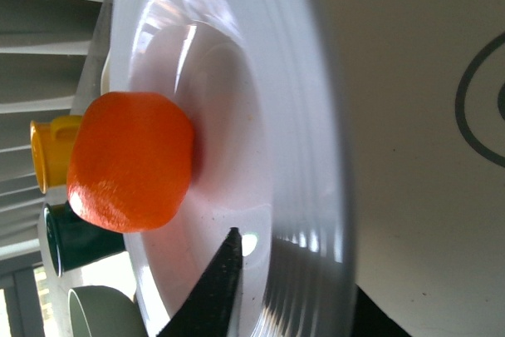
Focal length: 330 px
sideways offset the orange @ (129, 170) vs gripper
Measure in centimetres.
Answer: Around 5.4 centimetres to the left.
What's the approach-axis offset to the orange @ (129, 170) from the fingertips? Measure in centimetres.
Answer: Still 4.2 centimetres.
